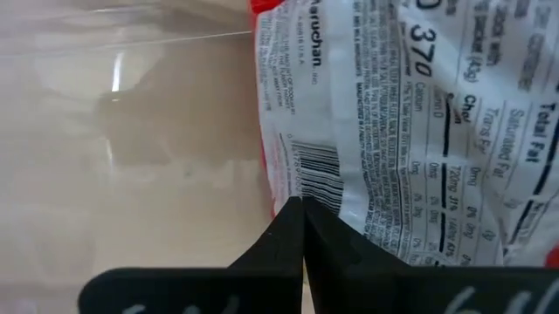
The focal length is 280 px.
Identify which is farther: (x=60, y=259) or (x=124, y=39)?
(x=60, y=259)

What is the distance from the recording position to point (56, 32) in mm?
97

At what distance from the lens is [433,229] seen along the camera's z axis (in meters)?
0.105

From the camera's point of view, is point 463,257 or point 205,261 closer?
point 463,257

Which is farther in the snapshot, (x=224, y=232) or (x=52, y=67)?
(x=224, y=232)

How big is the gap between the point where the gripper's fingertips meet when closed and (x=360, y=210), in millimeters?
22

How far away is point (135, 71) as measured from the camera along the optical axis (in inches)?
4.17

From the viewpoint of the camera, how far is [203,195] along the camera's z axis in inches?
5.09

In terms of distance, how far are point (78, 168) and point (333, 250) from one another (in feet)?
0.348

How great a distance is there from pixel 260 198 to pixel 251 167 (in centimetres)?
1.7

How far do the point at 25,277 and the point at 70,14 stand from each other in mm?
114

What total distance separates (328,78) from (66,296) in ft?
0.503

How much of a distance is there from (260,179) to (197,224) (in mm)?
37

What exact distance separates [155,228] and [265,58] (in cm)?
9.0

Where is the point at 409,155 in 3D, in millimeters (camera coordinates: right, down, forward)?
(46, -1, 99)

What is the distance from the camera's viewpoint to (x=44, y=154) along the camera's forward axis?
4.29 inches

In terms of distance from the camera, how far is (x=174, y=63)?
4.25 inches

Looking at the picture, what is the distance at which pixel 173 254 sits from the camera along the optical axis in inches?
5.37

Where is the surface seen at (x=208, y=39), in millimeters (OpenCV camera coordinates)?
(-26, -46, 108)

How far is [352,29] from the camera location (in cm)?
9.1

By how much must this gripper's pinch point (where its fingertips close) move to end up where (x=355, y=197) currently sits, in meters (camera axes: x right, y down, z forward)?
(0.020, -0.004, 0.000)

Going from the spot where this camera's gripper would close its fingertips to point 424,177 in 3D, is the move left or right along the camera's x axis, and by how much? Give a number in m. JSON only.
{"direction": "right", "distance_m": 0.041}

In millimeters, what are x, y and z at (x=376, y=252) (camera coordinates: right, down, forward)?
(23, 21, 65)

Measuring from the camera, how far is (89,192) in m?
0.118

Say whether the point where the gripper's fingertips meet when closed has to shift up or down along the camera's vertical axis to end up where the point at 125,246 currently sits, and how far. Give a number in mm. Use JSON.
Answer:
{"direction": "down", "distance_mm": 22}
